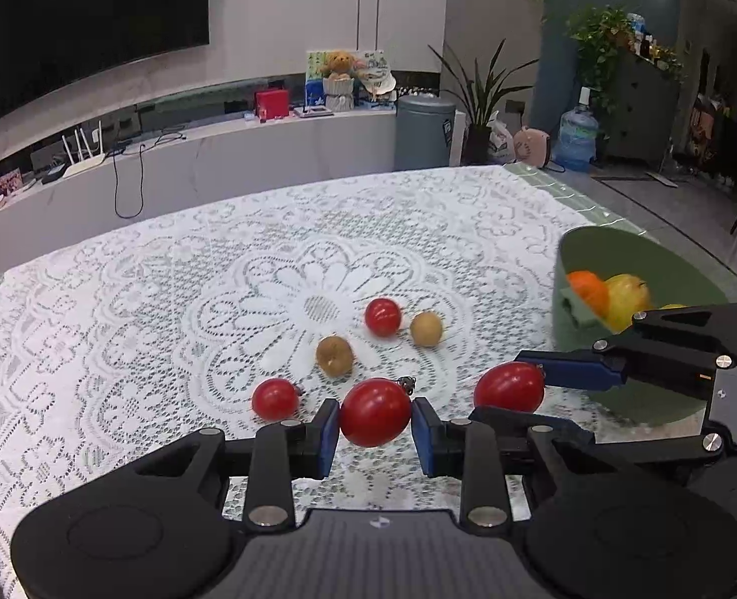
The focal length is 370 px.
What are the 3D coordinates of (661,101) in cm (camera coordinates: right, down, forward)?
(243.7, -171.9, 207.6)

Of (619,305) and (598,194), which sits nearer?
(619,305)

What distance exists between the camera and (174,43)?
1.11 m

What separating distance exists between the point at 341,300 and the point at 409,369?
9.6 cm

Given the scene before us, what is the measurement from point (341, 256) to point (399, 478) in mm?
243

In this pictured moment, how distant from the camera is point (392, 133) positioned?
159.1cm

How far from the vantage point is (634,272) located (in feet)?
1.00

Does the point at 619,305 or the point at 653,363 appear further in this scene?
the point at 619,305

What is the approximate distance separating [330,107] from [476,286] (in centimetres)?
152.9

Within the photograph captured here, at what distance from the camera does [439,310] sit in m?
0.32

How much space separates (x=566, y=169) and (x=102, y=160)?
2.57 metres

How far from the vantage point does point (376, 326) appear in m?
0.29

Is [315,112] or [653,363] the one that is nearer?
[653,363]

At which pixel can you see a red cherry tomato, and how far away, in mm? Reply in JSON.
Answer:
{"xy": [375, 410], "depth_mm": 141}

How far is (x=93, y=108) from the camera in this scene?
1.15 metres

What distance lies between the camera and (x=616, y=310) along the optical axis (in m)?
0.25

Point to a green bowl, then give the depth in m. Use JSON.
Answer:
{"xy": [603, 244], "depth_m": 0.301}

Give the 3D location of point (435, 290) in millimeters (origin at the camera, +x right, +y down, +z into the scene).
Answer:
(62, -8, 344)

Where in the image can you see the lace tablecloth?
(127,310)

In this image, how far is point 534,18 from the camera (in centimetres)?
166.5
